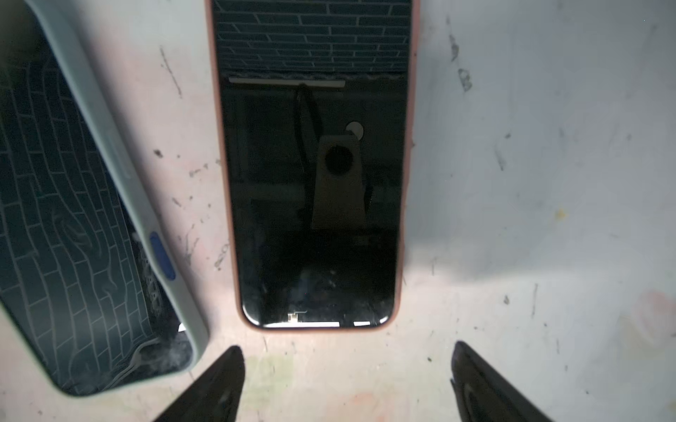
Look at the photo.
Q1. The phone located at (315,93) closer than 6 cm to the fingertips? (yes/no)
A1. No.

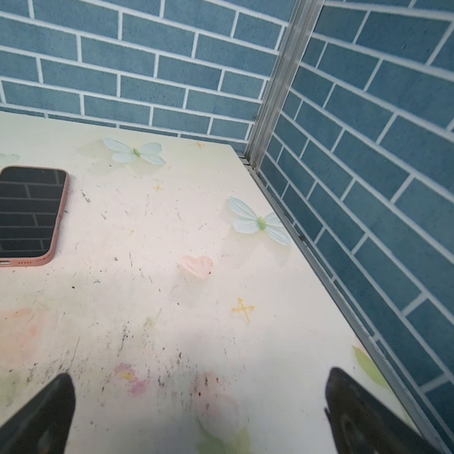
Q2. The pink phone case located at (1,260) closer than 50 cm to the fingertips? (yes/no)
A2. Yes.

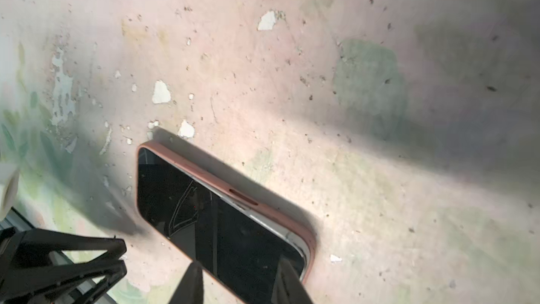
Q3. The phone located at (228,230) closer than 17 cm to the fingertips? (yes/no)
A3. Yes.

